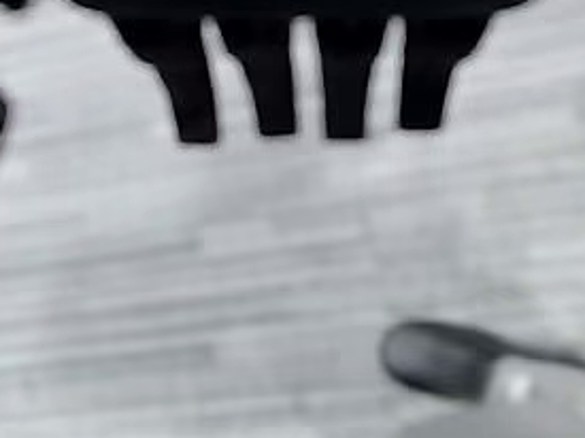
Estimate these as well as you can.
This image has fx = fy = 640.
* **the point at x=330, y=241 depth estimate:** 64cm
* **the point at x=213, y=113 depth estimate:** 14cm
* **the point at x=96, y=139 depth estimate:** 71cm
* **the point at x=554, y=192 depth estimate:** 58cm
* **the point at x=118, y=5 depth estimate:** 8cm
* **the point at x=483, y=66 depth estimate:** 59cm
* **est. distance the point at x=213, y=113 to the point at x=118, y=5:** 6cm
